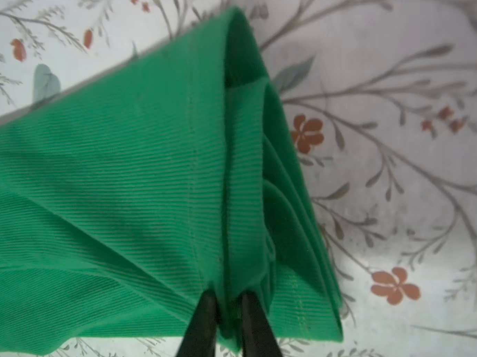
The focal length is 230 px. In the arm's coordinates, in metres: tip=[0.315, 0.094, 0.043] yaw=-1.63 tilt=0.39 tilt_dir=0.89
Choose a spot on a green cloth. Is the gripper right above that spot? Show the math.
Green cloth: pixel (133, 198)
Going straight down, the gripper lands at: (227, 305)
Error right in the image: about -0.048 m
Error up in the image: about 0.035 m
Image right, in the arm's axes = (cos(yaw), sin(yaw)) = (cos(-1.63), sin(-1.63)) = (-0.059, -0.998)
Image up, in the arm's axes = (-sin(yaw), cos(yaw)) = (0.998, -0.059)
Move = error right * image right + error up * image up = -0.048 * (-0.059, -0.998) + 0.035 * (0.998, -0.059) = (0.038, 0.046) m
Goal = tip + move = (0.315, 0.094) + (0.038, 0.046) = (0.353, 0.140) m
Distance to move = sqrt(0.038^2 + 0.046^2) = 0.060 m
Lined up (within 0.02 m)? 0.060 >= 0.02, so no
